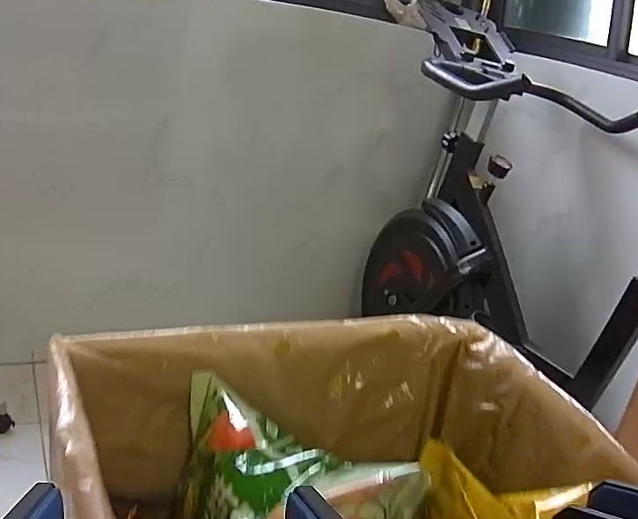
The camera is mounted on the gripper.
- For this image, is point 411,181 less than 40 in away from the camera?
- nope
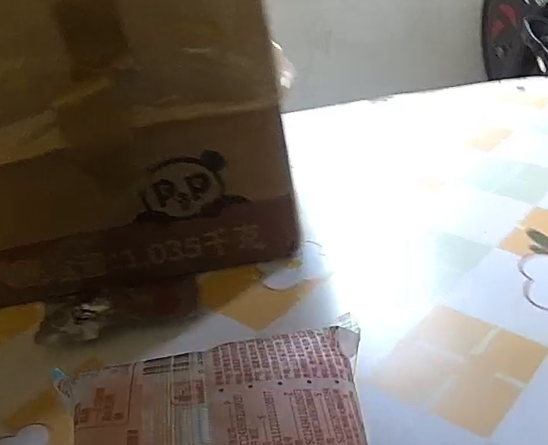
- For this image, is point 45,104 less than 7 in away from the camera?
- nope
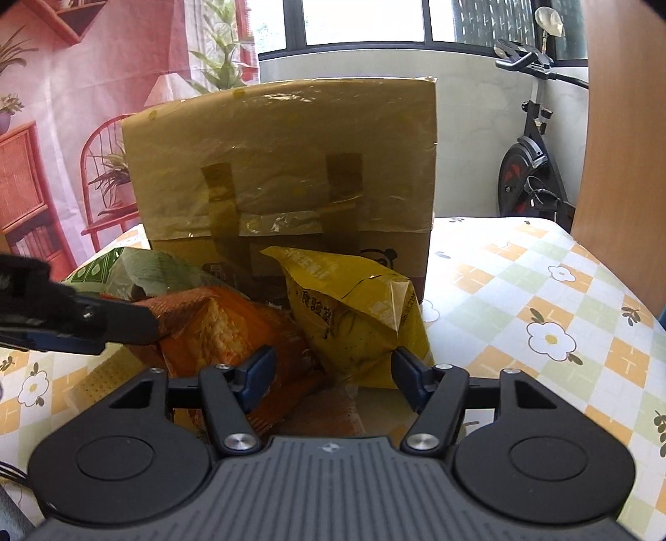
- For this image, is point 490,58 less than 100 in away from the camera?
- yep
